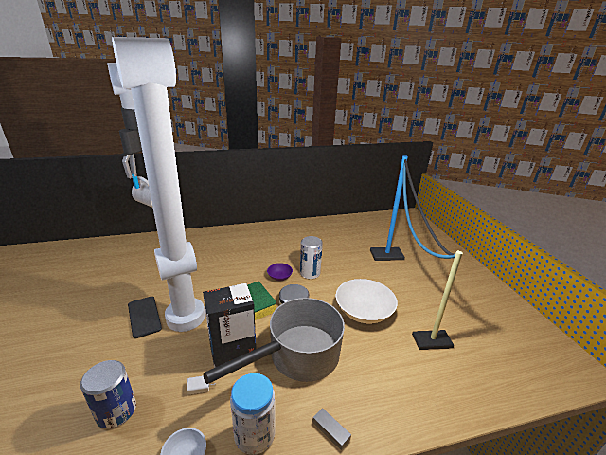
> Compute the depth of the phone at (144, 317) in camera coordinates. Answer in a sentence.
The depth is 90.6cm.
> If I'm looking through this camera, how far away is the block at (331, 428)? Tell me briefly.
65.9cm from the camera.
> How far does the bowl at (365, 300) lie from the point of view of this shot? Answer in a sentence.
It's about 99.6cm away.
